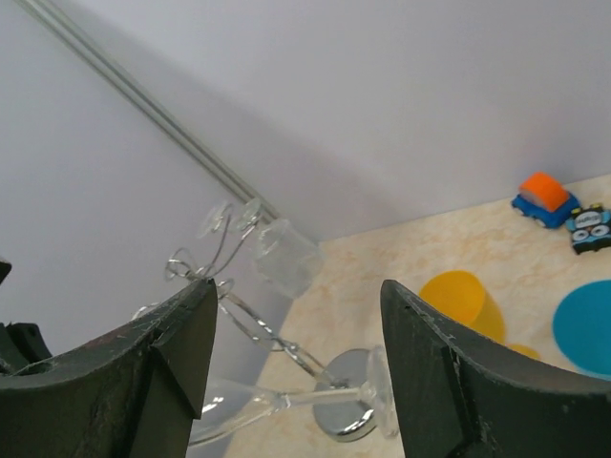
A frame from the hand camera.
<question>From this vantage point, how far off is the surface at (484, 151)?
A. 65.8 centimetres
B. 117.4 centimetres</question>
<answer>A</answer>
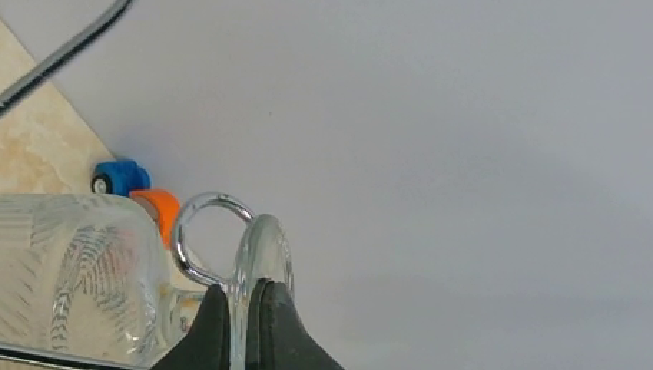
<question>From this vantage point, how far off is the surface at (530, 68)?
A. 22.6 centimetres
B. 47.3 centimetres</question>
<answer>B</answer>
